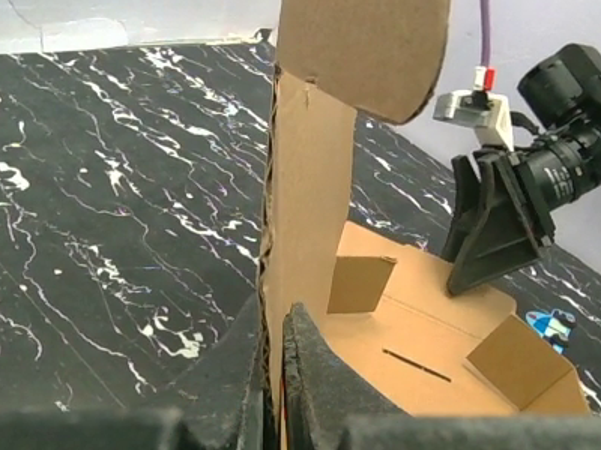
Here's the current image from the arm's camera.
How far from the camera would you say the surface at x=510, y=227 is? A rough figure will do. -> Approximately 502 millimeters.
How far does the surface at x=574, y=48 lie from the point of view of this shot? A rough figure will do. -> Approximately 534 millimeters.
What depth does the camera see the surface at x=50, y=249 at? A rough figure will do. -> Approximately 401 millimeters.
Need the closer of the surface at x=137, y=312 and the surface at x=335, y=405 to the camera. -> The surface at x=335, y=405.
